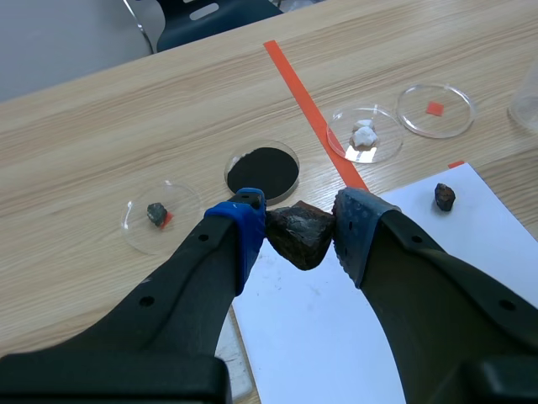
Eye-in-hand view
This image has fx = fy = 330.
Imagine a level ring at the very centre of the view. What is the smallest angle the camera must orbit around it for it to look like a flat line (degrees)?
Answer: 58
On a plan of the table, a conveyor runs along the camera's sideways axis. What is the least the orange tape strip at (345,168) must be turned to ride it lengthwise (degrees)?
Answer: 71
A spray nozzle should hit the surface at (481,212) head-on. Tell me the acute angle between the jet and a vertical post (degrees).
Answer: 0
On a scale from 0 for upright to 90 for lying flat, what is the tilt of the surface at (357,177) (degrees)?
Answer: 90
